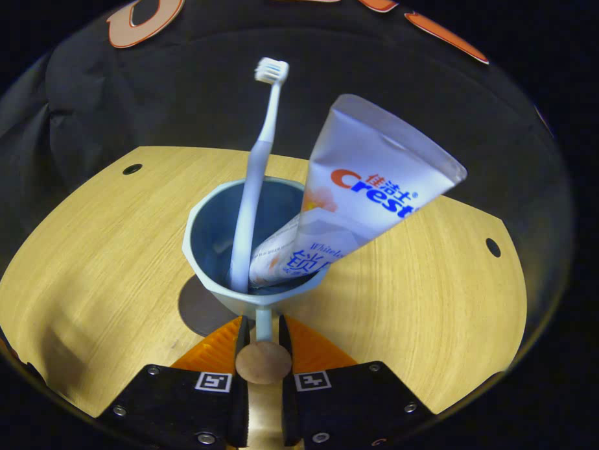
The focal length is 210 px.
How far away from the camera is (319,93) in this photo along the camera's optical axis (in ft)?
0.942

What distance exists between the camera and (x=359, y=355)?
0.168 meters

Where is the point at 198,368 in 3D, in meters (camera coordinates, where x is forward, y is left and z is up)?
(0.065, 0.040, -0.071)

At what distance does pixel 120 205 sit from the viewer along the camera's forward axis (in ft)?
0.878

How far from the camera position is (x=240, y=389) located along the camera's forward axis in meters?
0.058

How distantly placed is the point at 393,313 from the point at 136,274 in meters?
0.306

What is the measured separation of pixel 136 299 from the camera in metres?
0.171

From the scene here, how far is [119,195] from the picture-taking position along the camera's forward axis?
0.284m

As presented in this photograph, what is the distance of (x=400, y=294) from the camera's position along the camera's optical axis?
22.4cm

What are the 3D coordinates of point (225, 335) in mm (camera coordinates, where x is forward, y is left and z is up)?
(99, 39, -69)

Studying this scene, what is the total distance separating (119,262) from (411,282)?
377 mm

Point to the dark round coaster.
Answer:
[196, 310]

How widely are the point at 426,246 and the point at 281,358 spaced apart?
0.300 m

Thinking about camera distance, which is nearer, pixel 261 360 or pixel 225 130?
pixel 261 360

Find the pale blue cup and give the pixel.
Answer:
(211, 236)

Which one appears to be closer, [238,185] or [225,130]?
[238,185]

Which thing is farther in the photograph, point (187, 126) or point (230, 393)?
point (187, 126)

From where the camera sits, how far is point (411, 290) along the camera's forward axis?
23.0 centimetres

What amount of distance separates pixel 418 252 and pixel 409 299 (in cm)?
8.9
